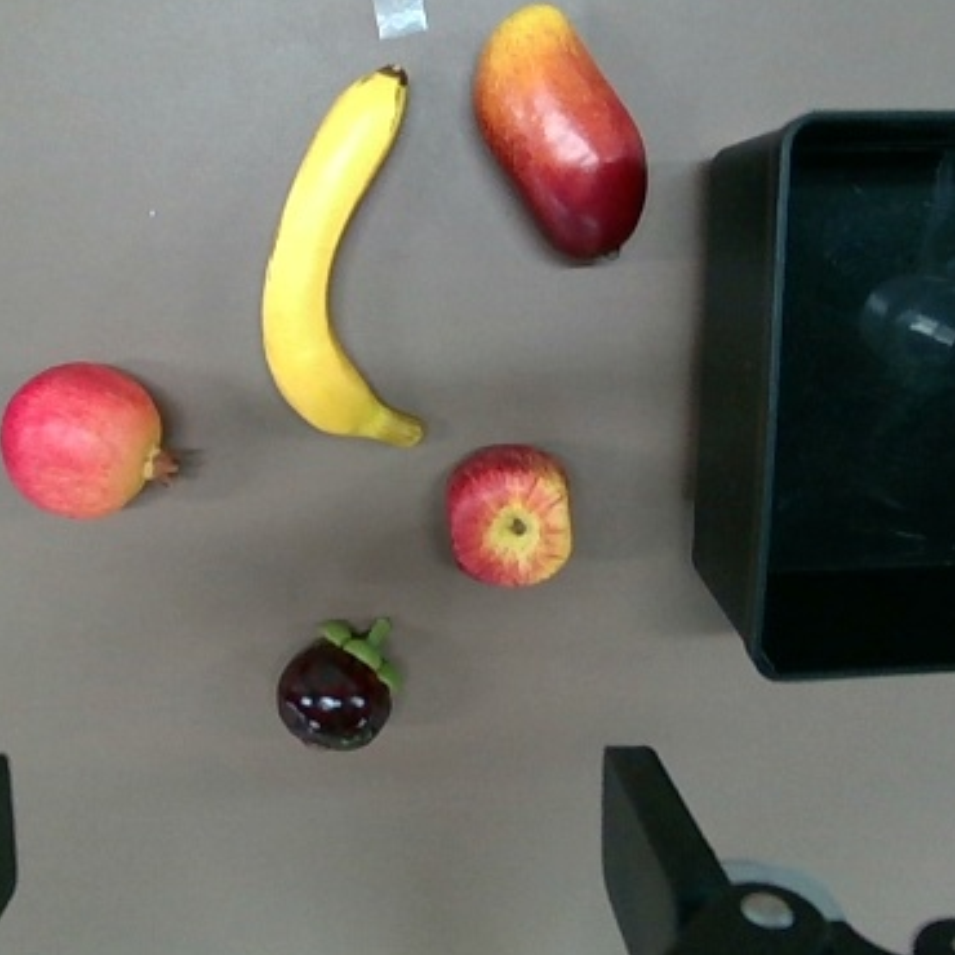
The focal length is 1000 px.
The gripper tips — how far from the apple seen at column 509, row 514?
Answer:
32.9 centimeters
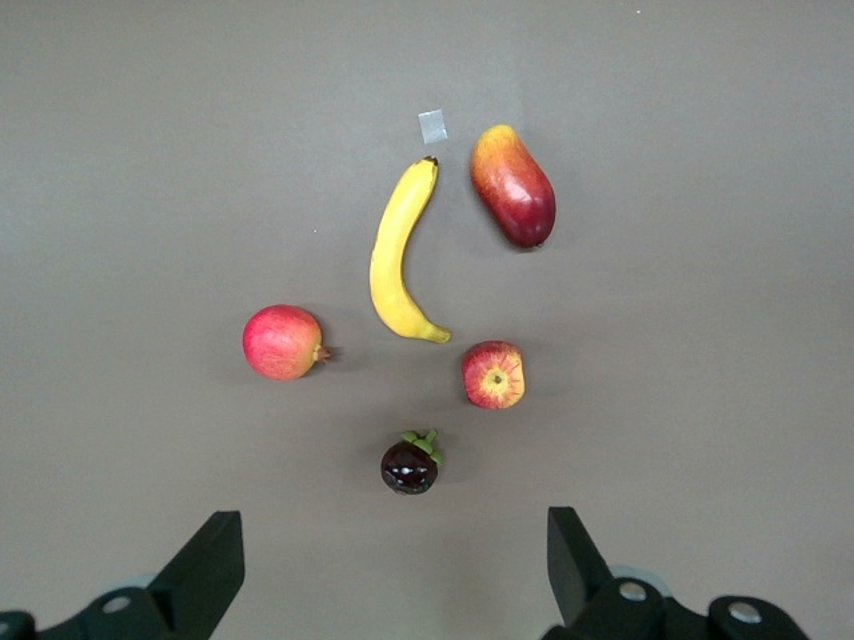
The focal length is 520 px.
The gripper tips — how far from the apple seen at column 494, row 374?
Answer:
35.4 centimeters
